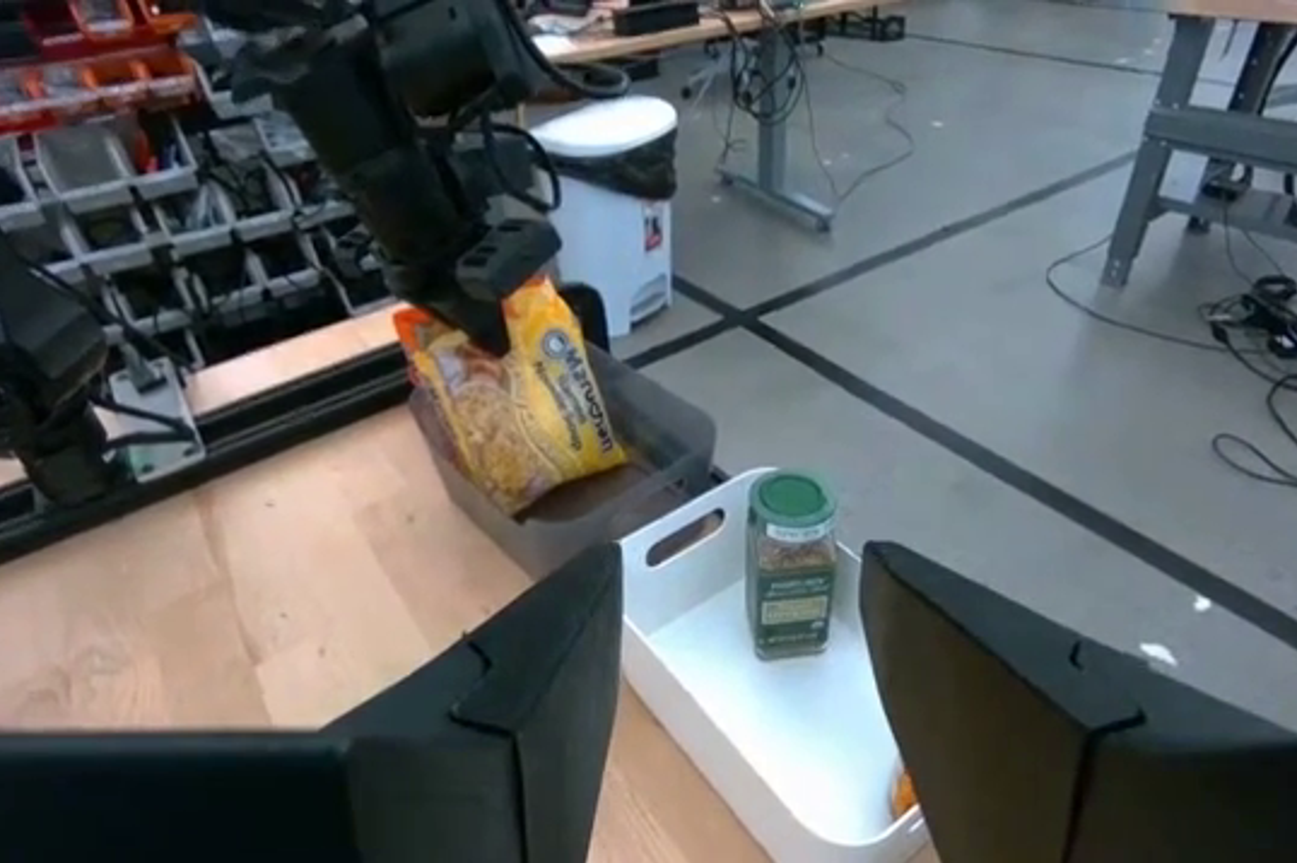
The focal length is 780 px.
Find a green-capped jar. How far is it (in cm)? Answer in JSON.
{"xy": [789, 572], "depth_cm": 40.3}
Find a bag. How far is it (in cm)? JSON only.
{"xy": [526, 394], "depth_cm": 53.1}
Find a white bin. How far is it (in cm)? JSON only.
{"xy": [738, 680], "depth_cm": 43.8}
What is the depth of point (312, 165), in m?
2.07
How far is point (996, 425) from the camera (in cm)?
198.0
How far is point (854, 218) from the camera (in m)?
3.08
